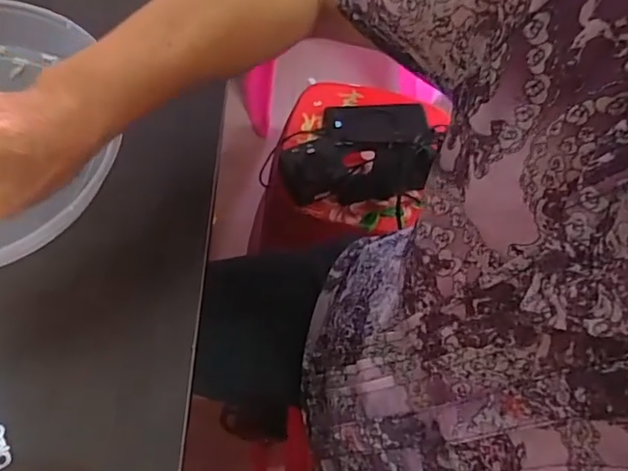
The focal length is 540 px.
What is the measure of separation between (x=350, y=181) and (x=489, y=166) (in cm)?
50.1

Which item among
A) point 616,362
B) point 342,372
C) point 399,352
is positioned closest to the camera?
point 616,362

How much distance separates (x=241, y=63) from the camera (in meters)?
0.342

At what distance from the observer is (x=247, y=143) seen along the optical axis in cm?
135.4

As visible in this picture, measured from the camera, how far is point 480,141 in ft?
0.902

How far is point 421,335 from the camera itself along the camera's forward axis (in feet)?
1.070

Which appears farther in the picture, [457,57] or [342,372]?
[342,372]

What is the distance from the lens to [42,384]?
35.9cm

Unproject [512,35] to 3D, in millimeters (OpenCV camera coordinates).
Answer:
(89, -90, 247)

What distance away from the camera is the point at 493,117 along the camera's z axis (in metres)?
0.267

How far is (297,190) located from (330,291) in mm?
261

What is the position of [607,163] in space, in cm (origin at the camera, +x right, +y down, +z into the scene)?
(11.4, -2.8, 21.7)

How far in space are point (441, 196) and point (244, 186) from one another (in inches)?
43.80

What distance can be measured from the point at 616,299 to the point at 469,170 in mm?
99

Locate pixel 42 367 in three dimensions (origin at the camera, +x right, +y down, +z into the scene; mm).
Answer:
(-186, 90, 362)

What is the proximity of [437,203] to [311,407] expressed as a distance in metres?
0.252

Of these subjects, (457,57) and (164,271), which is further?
(164,271)

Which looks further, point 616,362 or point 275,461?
point 275,461

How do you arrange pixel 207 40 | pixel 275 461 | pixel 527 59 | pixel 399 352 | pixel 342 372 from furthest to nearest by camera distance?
pixel 275 461 > pixel 342 372 > pixel 399 352 > pixel 207 40 > pixel 527 59

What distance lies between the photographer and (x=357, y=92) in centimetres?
87.8

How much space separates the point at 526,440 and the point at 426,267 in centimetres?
10.3

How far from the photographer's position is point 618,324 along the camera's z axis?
0.207m

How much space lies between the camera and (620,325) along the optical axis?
207 millimetres
